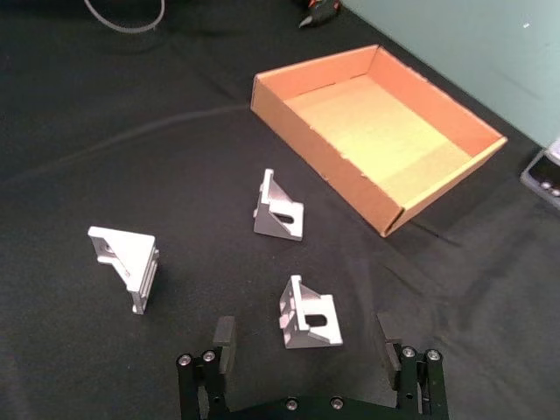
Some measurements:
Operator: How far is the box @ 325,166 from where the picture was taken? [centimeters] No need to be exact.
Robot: About 32 centimeters
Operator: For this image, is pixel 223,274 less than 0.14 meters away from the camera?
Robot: Nope
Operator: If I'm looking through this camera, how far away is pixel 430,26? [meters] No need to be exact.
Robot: About 0.78 meters
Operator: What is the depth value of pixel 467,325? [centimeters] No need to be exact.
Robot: About 27 centimeters
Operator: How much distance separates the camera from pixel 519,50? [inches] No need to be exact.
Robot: About 26 inches
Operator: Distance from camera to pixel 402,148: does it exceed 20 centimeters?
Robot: Yep
